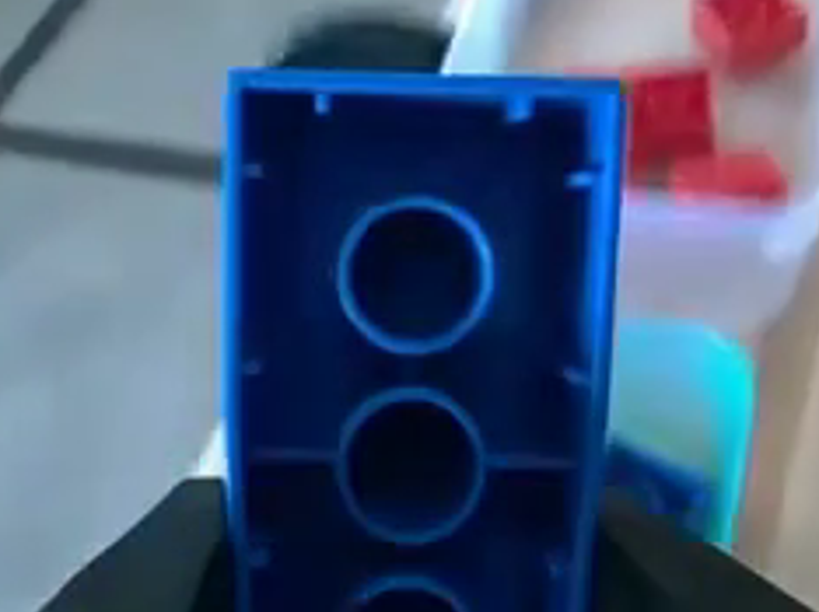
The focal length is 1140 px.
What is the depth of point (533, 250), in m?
0.095
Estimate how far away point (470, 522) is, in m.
0.098
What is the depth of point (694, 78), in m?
0.416
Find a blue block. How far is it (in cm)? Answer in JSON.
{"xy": [421, 554], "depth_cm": 9.8}
